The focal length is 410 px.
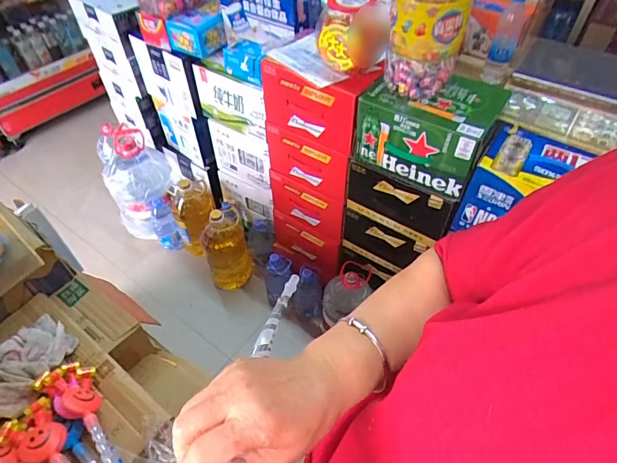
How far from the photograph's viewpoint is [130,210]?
1670 mm

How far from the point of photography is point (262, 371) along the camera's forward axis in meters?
0.30

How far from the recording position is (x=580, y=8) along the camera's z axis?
6.741 feet

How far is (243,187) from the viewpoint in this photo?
1534 millimetres

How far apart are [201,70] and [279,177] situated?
446 mm

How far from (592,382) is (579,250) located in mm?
72

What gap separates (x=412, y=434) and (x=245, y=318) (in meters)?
1.34

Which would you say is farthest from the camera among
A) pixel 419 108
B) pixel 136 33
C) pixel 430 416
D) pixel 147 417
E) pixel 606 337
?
pixel 136 33

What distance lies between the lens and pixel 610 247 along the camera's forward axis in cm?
21.0

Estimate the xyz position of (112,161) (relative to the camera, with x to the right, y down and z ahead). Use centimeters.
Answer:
(-82.3, -29.3, 170.0)

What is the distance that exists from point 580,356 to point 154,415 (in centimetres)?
60.6

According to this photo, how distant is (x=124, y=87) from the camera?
163.8 cm

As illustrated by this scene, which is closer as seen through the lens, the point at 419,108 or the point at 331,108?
the point at 419,108

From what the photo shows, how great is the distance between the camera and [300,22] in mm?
1174

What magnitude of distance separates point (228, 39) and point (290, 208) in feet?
2.01

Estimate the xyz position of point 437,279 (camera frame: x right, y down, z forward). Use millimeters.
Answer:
(122, 45, 383)

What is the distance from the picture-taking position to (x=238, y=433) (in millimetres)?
260

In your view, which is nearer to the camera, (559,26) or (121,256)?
(121,256)

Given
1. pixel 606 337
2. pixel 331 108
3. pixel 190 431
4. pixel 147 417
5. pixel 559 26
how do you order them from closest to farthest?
1. pixel 606 337
2. pixel 190 431
3. pixel 147 417
4. pixel 331 108
5. pixel 559 26

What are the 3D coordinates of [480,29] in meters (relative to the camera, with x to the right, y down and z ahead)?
(0.512, -0.602, 1.208)

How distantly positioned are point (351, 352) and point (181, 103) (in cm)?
136.9

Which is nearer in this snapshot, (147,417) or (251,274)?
(147,417)

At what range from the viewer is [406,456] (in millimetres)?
254
